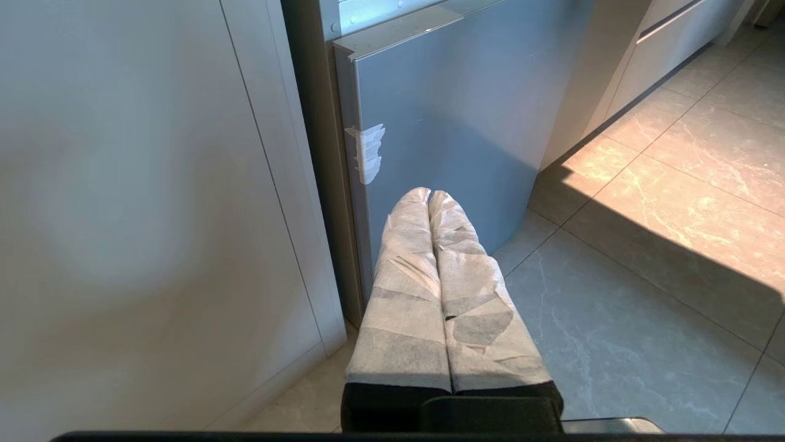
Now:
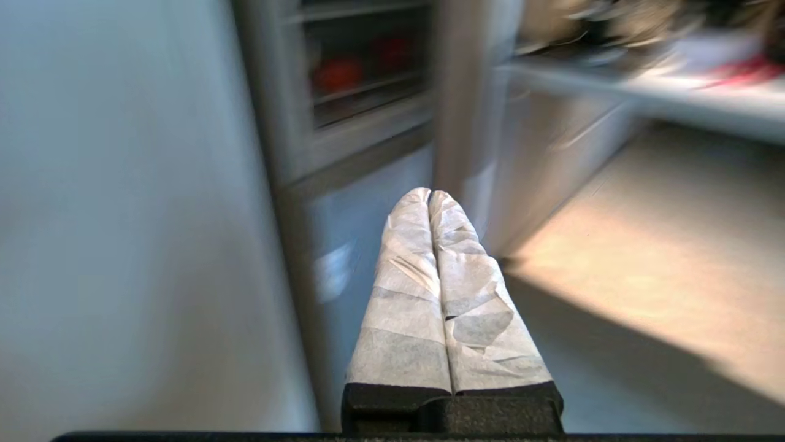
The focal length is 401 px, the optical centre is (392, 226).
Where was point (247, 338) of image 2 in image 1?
[276, 222]
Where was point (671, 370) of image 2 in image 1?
[726, 294]
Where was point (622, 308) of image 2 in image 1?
[679, 228]
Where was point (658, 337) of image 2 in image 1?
[716, 260]
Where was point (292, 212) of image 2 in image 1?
[323, 77]
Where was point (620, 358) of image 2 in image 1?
[669, 279]
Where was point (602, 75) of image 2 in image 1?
out of view
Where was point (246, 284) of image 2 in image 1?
[273, 161]
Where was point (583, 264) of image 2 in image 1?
[641, 179]
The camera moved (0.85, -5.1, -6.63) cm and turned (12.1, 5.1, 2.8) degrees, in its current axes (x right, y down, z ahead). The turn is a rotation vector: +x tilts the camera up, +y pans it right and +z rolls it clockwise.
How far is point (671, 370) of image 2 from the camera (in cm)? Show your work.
Match in image 1: (726, 294)
Lens distortion: small
Without the rotation = (726, 294) rotated by (-12.1, -5.1, -2.8) degrees = (690, 362)
Disparity in x = 690 - 671 = 19 px
Pixels from centre = 690 - 392 = 298 px
Depth = (focal length · move right - pixels from centre · move ahead) / disparity = (401 · 0.85 - 298 · (-6.63)) / 19 = (340.85 - (-1975.74)) / 19 = 2316.59 / 19 = 121.9 cm
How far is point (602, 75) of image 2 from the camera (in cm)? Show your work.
Match in image 1: out of view, so can't triangulate
Depth ≈ 86.2 cm
